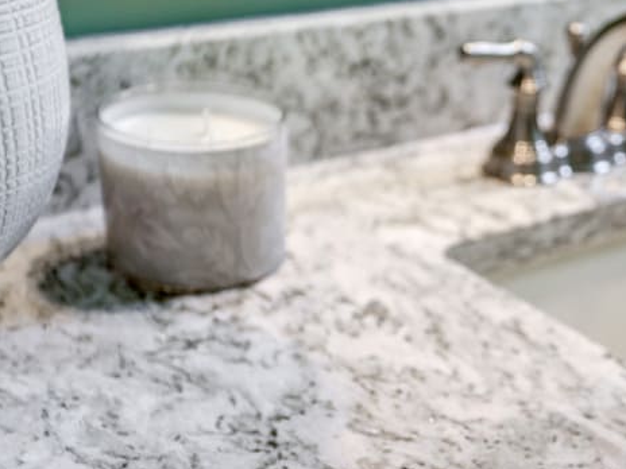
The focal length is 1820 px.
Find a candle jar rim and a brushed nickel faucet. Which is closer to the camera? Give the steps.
Candle jar rim: pixel (184, 93), depth ≈ 92.1 cm
Brushed nickel faucet: pixel (591, 97), depth ≈ 107.9 cm
Depths: 92.1 < 107.9
Closer to the camera: candle jar rim
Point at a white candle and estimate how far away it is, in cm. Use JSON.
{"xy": [192, 188], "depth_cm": 86.6}
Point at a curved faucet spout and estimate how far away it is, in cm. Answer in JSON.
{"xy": [609, 53], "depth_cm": 106.3}
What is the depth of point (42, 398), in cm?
81.8
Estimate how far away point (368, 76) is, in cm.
103.3
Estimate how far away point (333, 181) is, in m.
1.018
